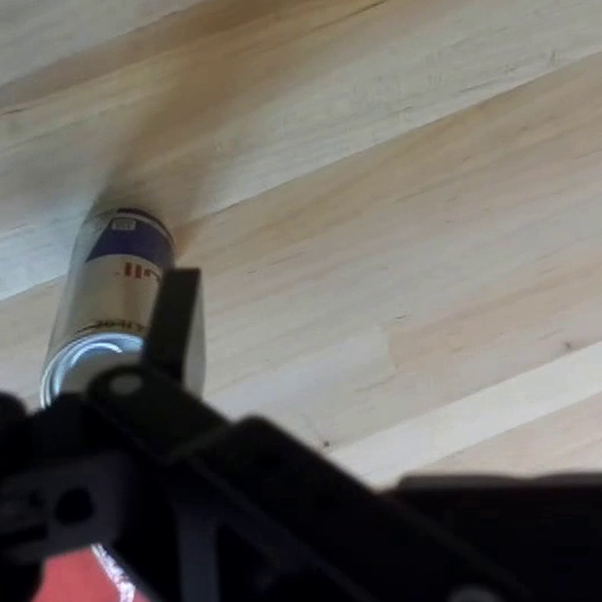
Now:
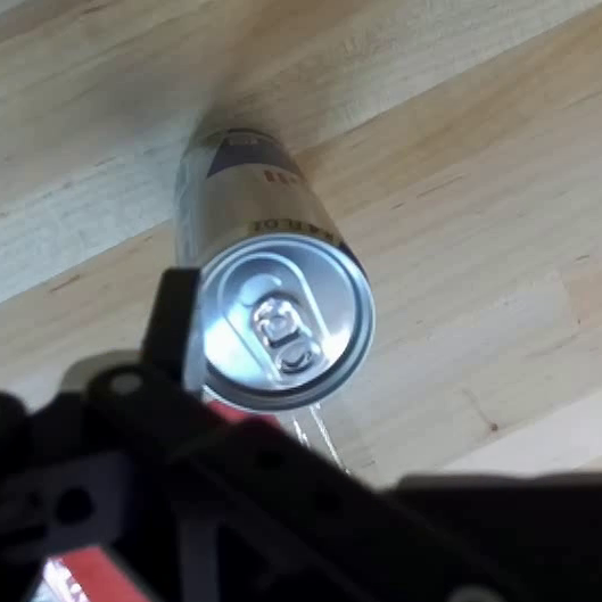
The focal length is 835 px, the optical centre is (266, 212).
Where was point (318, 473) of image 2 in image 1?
on the gripper
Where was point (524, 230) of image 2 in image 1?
[354, 294]
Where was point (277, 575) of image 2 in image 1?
on the gripper
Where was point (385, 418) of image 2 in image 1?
hidden
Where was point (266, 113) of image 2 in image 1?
[150, 196]
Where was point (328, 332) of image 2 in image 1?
hidden
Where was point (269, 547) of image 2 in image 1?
on the gripper
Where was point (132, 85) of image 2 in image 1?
[43, 170]
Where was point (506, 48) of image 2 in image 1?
[344, 156]
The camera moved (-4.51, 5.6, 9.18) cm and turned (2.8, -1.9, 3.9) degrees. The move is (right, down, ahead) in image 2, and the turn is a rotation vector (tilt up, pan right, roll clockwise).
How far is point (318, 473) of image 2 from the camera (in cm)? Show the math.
Same point in image 1: it moves with the camera, so can't triangulate
Depth by eye ≈ 9.1 cm
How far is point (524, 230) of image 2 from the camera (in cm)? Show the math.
Same point in image 1: (354, 294)
Lens distortion: small
Corrected for the turn = (354, 294) rotated by (-2.8, 1.9, -3.9) degrees = (390, 329)
Disparity in x = 390 - 524 = -134 px
Pixels from centre = 390 - 266 = 124 px
Depth = (focal length × move right - pixels from centre × move ahead) / disparity = (835 × (-4.51) - 124 × 9.18) / (-134) = (-3765.85 - 1138.32) / (-134) = -4904.17 / (-134) = 36.6 cm
